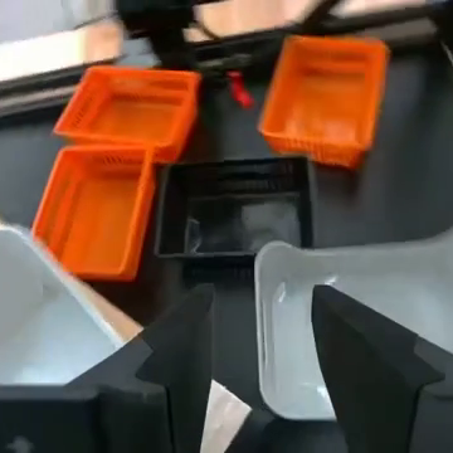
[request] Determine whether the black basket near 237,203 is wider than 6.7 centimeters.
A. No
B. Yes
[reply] B
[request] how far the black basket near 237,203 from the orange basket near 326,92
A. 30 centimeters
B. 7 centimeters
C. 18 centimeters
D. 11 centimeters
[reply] C
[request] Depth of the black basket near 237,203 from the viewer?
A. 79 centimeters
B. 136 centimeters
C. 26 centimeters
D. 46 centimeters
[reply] D
